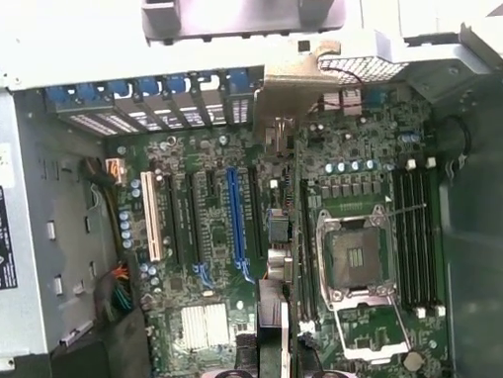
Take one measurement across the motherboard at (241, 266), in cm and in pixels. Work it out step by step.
True size: about 31.1 cm
Edge pixels: (132, 287), (439, 230)
Size in the image = sqrt((439 - 132)^2 + (287 - 230)^2) = 312 px
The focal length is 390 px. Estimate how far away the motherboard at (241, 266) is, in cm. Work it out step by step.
Distance = focal length * true size / size in the image = 390 * 31.1 / 312 = 38.9 cm
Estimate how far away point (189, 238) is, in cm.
38.7
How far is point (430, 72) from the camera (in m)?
0.30
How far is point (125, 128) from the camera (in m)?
0.35
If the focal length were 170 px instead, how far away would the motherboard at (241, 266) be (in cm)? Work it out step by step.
Distance = focal length * true size / size in the image = 170 * 31.1 / 312 = 16.9 cm
